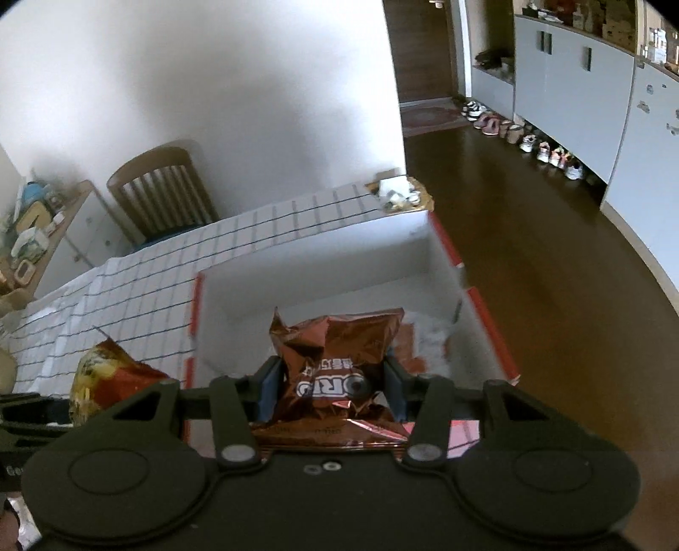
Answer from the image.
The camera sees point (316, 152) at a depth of one hundred sixteen centimetres.
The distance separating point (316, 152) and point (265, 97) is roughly thirty-one centimetres.
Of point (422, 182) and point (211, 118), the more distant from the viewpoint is point (422, 182).
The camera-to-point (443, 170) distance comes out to one hundred eighty-one centimetres.
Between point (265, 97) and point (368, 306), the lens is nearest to point (368, 306).
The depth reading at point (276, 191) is one hundred twenty-six centimetres.
